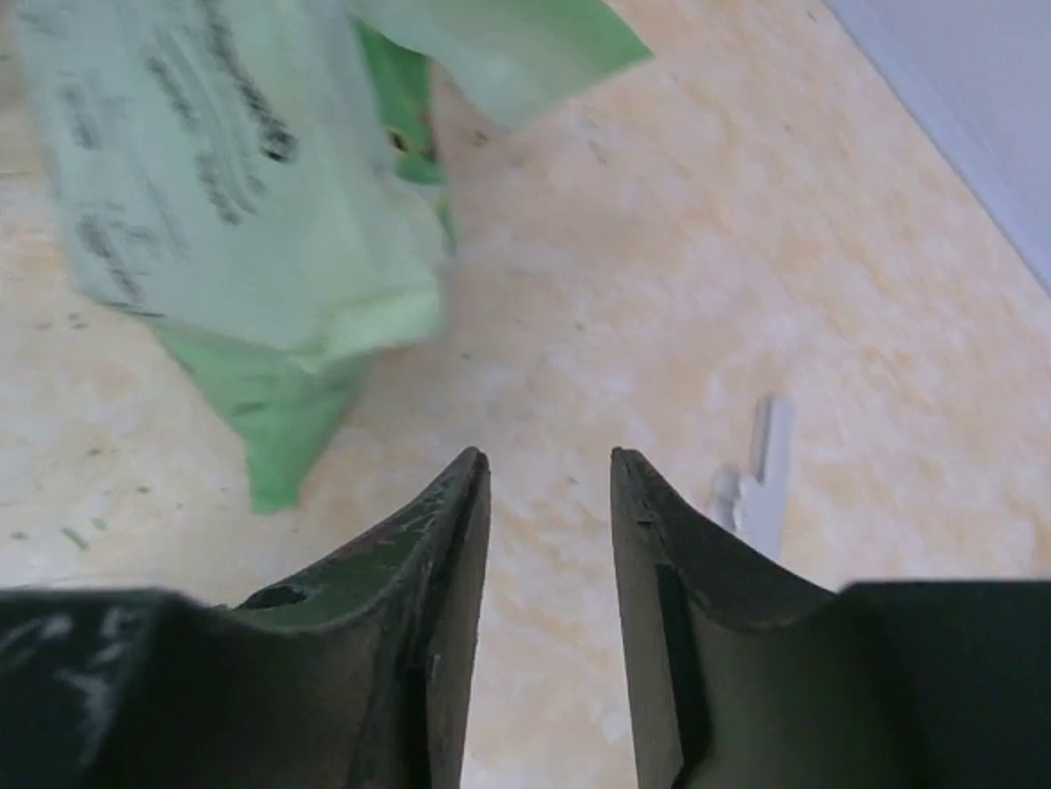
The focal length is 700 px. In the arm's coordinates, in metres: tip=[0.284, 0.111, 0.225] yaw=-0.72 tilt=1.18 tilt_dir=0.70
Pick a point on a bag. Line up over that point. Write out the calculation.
Bag: pixel (215, 165)
Spot straight below the gripper: (410, 521)
Gap right in the image ≈ -0.080 m
Gap up in the image ≈ 0.076 m
Image right, in the arm's axes = (cos(yaw), sin(yaw)) = (cos(-0.72), sin(-0.72)) = (0.752, -0.659)
Image up, in the arm's axes = (-sin(yaw), cos(yaw)) = (0.659, 0.752)
Move = gap right × image right + gap up × image up = -0.080 × (0.752, -0.659) + 0.076 × (0.659, 0.752) = (-0.010, 0.110) m
Target = tip + move = (0.284, 0.111) + (-0.010, 0.110) = (0.274, 0.221) m
Length of the move = √((-0.010)² + 0.110²) = 0.110 m
Already lined up (within 0.02 m)? 0.110 ≥ 0.02, so no
